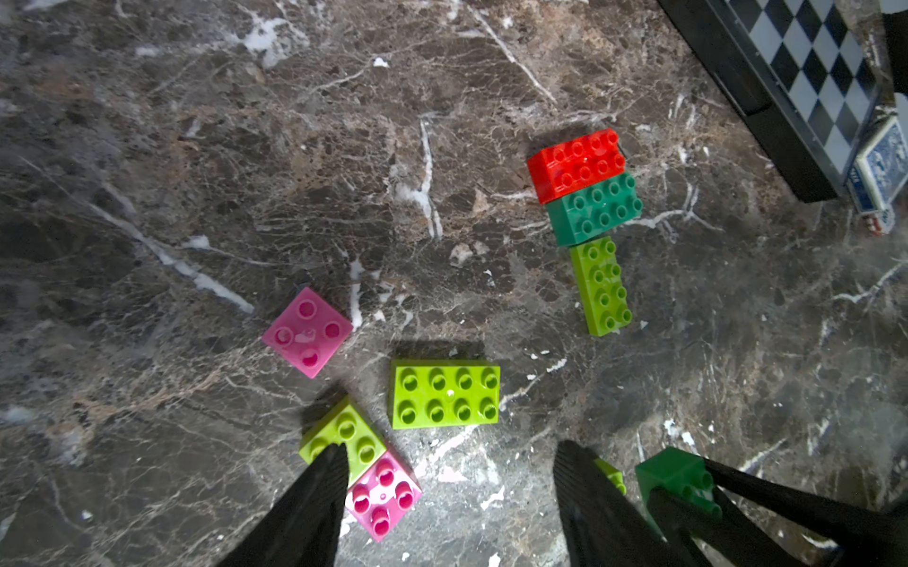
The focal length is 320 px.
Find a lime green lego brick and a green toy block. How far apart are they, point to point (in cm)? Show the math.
Lime green lego brick: pixel (342, 426), depth ≈ 16.3 cm
Green toy block: pixel (442, 392), depth ≈ 18.2 cm
Difference across the image ≈ 5.2 cm
Depth difference = 18.2 − 16.3 = 1.9 cm
Distance = √(difference across the image² + depth difference²) = √(5.2² + 1.9²) = 5.5 cm
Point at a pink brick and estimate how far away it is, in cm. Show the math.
Pixel: (310, 329)
Edge pixels: (283, 312), (334, 353)
Apparent size = √((334 − 283)² + (353 − 312)²) = 65 px
Physical size ≈ 3.1 cm
Distance = focal length × physical size ÷ apparent size = 320 × 3.1 ÷ 65 = 15.3 cm
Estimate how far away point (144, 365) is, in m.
0.155
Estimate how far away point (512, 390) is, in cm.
21.7
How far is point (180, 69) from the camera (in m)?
0.165
